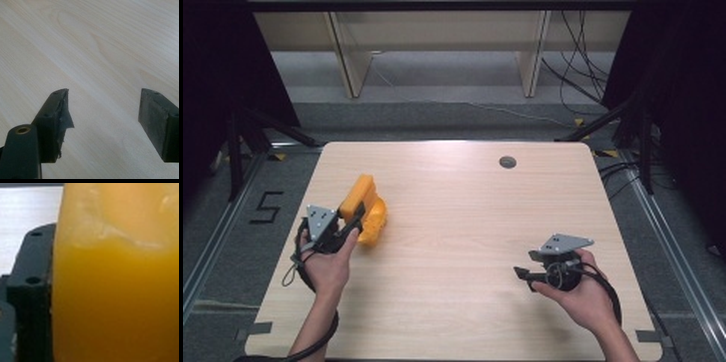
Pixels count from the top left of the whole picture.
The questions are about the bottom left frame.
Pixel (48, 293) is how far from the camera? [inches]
Around 3.1 in.
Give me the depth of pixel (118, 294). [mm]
Around 69 mm.
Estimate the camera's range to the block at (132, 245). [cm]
Around 6.6 cm.
